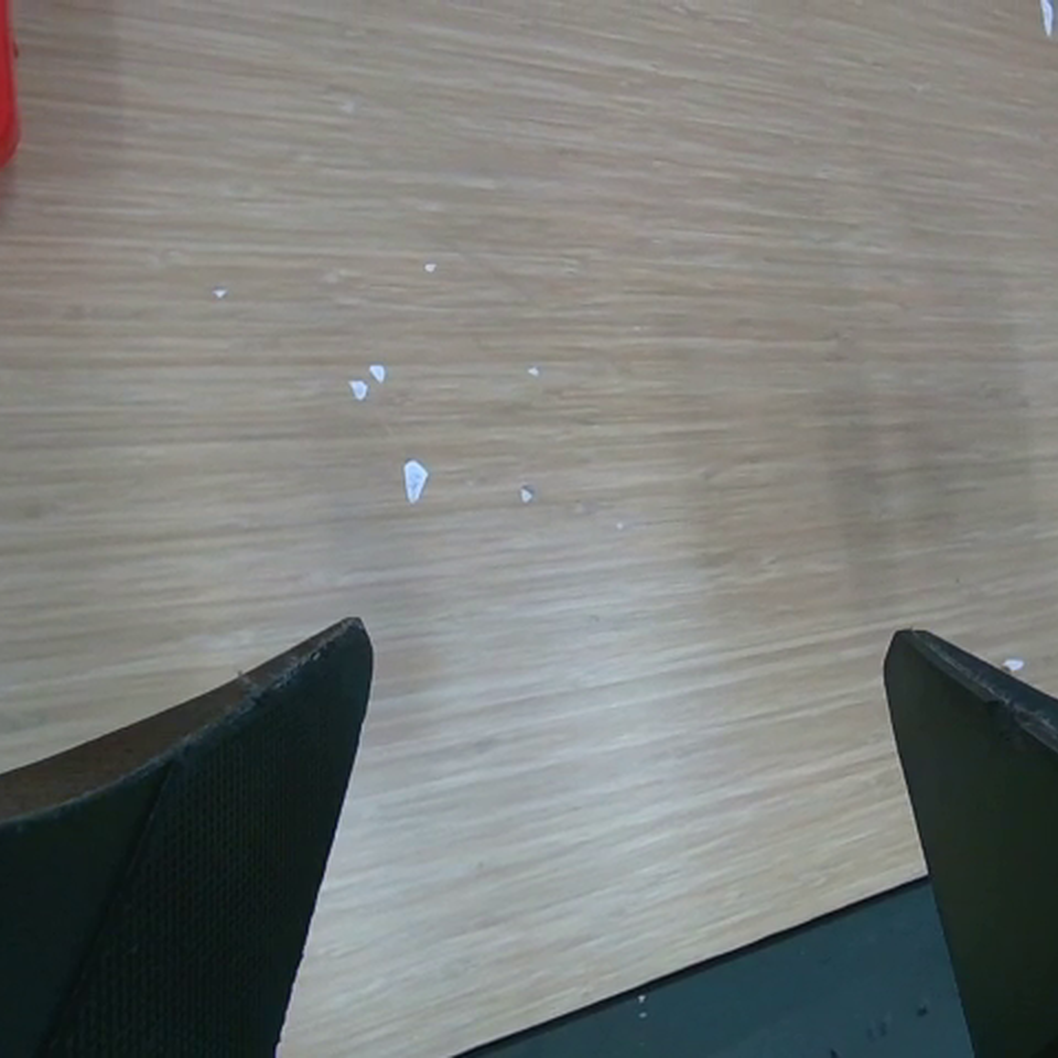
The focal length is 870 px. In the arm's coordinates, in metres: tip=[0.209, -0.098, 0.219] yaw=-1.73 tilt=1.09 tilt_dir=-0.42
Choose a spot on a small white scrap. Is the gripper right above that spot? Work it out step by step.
Small white scrap: pixel (415, 474)
Where the gripper would land: (397, 654)
Gap right in the image ≈ 0.004 m
Gap up in the image ≈ 0.071 m
Image right, in the arm's axes = (cos(yaw), sin(yaw)) = (cos(-1.73), sin(-1.73)) = (-0.159, -0.987)
Image up, in the arm's axes = (-sin(yaw), cos(yaw)) = (0.987, -0.159)
Move = gap right * image right + gap up * image up = 0.004 * (-0.159, -0.987) + 0.071 * (0.987, -0.159) = (0.069, -0.015) m
Target = tip + move = (0.209, -0.098) + (0.069, -0.015) = (0.278, -0.113) m
Distance to move = sqrt(0.069^2 + (-0.015)^2) = 0.071 m
Lined up (within 0.02 m)? 0.071 >= 0.02, so no
